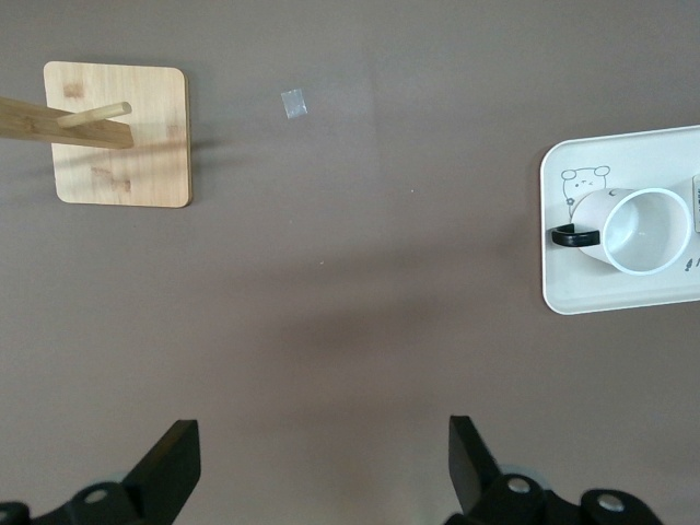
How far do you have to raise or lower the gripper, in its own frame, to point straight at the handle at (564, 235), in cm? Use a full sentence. The gripper's vertical error to the handle at (564, 235), expressed in its own frame, is 7.0 centimetres up.
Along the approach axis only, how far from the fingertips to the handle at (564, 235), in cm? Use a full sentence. Projected onto the approach axis, the distance from the fingertips to the handle at (564, 235) comes to 31.6 centimetres.
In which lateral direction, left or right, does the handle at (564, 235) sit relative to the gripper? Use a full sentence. Aligning the TCP with the handle at (564, 235) requires a shift to the right.
